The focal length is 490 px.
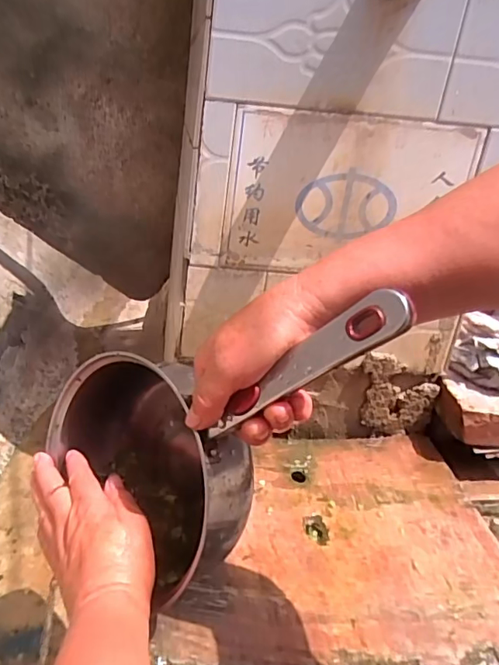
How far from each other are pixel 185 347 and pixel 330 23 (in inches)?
16.87

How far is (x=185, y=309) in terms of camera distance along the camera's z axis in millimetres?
648

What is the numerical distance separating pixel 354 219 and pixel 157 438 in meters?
0.357

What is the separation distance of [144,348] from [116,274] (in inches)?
7.88

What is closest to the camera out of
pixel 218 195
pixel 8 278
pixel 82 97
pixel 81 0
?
pixel 218 195

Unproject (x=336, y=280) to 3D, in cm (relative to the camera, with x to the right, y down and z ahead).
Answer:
(4.8, -3.1, 28.5)

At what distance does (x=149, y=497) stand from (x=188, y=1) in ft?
2.810

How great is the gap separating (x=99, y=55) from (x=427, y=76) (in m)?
0.661

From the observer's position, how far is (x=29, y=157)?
1013 millimetres

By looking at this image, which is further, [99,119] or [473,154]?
[99,119]

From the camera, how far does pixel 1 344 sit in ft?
3.235

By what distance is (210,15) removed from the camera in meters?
0.478

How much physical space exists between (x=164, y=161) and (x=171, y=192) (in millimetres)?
82

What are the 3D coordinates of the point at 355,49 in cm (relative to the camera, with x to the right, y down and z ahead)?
(11.3, -30.8, 51.4)

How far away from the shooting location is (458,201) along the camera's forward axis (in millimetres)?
280

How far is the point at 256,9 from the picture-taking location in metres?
0.481

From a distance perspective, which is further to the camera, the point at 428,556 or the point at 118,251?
the point at 118,251

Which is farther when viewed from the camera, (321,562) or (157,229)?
(157,229)

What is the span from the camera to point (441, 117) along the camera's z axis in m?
0.573

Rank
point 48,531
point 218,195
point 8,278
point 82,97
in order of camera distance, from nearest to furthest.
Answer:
point 48,531 < point 218,195 < point 82,97 < point 8,278

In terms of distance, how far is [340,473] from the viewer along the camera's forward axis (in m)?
0.746

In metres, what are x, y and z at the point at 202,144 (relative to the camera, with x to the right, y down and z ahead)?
(-0.055, -0.219, 0.545)

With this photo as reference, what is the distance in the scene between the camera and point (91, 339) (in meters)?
1.271
